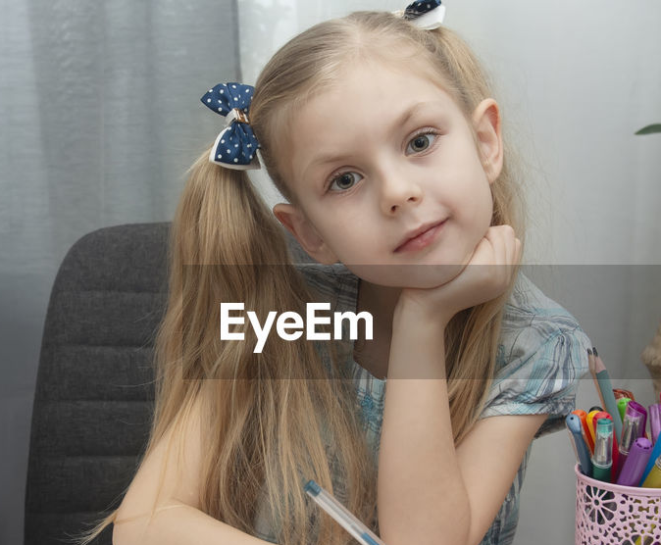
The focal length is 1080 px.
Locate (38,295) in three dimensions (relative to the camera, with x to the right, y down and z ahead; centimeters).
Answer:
(-45, 4, 168)

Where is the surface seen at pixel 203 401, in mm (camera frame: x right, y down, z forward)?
(-114, 116, 973)

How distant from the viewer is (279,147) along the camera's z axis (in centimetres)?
94

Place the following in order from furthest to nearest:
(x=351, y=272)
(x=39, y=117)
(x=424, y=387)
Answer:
(x=39, y=117)
(x=351, y=272)
(x=424, y=387)

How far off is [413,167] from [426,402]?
0.61 ft

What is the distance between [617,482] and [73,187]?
3.74 ft

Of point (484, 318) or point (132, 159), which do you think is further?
point (132, 159)

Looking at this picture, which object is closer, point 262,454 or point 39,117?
point 262,454

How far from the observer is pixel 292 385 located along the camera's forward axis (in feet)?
3.22

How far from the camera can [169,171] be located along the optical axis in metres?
1.65

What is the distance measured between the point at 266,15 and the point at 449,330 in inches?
32.5

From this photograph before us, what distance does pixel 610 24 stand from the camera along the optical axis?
1.73 meters

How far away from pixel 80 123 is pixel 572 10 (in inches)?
30.8

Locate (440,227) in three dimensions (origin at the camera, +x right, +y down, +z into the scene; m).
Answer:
(0.09, -0.04, 0.87)

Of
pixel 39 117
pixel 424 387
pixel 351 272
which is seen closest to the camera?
pixel 424 387

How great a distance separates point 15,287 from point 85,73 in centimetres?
34

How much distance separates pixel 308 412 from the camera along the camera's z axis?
0.97m

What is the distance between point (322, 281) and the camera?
1090 mm

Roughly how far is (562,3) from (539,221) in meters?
0.35

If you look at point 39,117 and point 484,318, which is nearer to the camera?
point 484,318

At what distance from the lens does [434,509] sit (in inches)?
32.1

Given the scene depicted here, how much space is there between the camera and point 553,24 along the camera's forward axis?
1.72 metres

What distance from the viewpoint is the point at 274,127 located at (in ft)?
3.09
